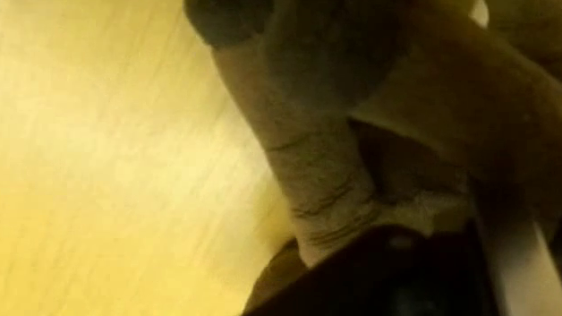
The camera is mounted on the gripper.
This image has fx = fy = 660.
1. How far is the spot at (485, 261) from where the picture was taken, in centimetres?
~10.4 cm
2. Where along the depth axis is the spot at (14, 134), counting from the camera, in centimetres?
~25.9 cm
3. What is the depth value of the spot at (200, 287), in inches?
~12.6 in
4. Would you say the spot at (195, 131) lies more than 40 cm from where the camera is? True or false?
False
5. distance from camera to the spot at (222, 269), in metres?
~0.310 m
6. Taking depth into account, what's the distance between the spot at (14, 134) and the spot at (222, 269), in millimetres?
~104 mm
